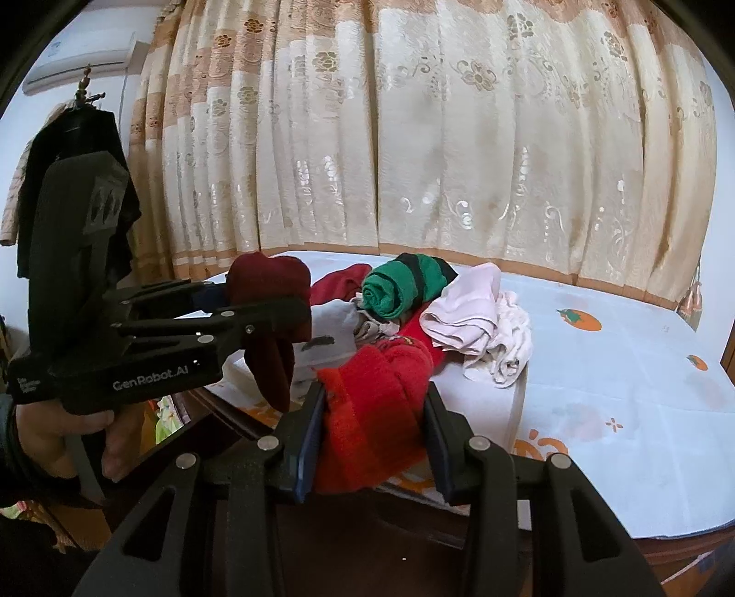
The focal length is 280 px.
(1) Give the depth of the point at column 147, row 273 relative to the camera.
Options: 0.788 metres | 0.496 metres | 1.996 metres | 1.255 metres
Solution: 1.255 metres
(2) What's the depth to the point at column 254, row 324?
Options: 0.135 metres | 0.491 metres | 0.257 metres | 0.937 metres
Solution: 0.135 metres
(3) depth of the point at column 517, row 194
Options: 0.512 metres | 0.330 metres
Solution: 0.512 metres
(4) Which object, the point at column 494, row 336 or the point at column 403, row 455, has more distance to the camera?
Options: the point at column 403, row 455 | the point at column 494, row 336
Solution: the point at column 494, row 336
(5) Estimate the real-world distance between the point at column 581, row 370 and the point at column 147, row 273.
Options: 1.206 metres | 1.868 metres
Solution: 1.868 metres
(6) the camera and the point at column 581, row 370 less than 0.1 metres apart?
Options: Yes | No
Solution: No
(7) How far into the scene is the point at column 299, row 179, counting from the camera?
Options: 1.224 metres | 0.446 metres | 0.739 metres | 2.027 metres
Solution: 0.739 metres
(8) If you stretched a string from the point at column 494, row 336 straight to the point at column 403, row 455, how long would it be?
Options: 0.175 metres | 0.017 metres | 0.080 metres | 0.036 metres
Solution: 0.175 metres
